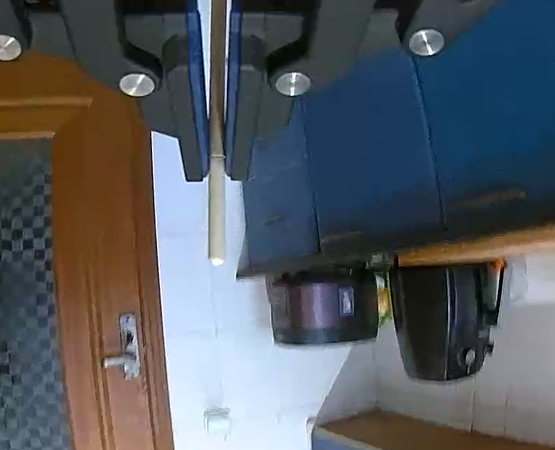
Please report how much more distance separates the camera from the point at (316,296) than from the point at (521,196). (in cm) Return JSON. {"value_cm": 57.4}
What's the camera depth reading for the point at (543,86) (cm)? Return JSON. {"value_cm": 52.3}
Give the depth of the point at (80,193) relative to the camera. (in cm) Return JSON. {"value_cm": 114.3}
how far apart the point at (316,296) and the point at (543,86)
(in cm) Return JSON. {"value_cm": 78.8}
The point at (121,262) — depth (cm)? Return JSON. {"value_cm": 116.5}
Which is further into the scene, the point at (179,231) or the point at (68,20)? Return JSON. {"value": "point at (179,231)"}
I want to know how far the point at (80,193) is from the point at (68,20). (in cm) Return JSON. {"value_cm": 120.3}
